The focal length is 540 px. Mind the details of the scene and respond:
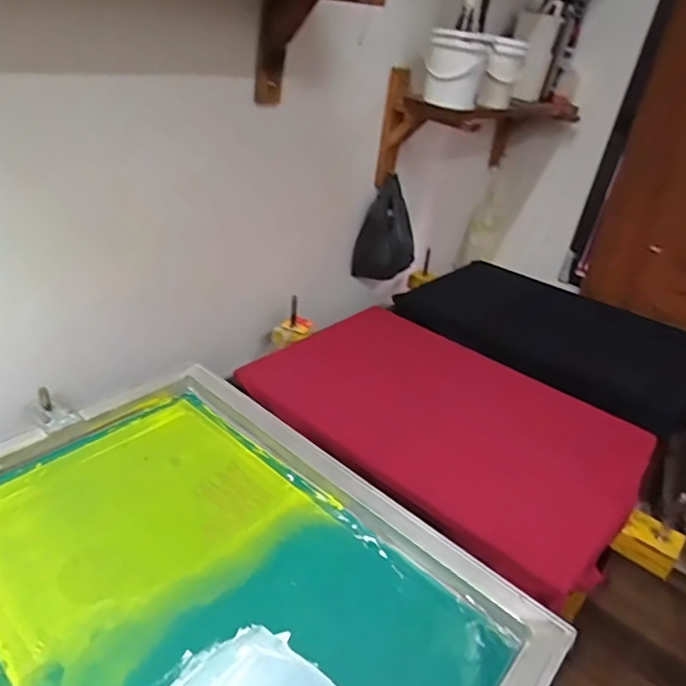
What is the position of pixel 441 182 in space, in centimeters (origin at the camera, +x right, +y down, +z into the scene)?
(30.3, -49.1, 163.8)

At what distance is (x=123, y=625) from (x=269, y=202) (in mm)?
811

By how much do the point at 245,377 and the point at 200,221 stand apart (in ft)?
1.139

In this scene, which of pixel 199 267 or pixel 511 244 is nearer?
pixel 199 267

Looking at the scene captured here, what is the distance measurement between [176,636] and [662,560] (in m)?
0.629

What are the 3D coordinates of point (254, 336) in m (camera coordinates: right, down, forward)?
(-0.207, -0.016, 1.244)

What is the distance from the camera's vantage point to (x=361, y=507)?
0.684 meters

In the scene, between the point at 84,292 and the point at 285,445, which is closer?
the point at 285,445

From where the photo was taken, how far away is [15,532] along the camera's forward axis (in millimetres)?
622

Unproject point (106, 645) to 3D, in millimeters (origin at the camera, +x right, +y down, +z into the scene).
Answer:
(-230, 295, 521)

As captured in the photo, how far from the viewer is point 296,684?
0.510 metres

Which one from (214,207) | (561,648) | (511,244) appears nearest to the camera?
(561,648)

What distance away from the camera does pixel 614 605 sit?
170.7 centimetres

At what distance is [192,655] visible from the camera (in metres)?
0.522

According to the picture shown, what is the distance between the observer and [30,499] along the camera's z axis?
0.661 m

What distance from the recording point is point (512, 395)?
3.277 ft

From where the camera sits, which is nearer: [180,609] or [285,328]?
[180,609]

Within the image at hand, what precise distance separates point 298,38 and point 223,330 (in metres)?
0.604

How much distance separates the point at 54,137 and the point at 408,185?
1074 millimetres

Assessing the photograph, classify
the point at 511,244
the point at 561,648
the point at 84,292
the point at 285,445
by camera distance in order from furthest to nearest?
the point at 511,244
the point at 84,292
the point at 285,445
the point at 561,648

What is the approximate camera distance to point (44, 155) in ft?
2.707

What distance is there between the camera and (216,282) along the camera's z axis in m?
1.156

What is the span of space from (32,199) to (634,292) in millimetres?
1562
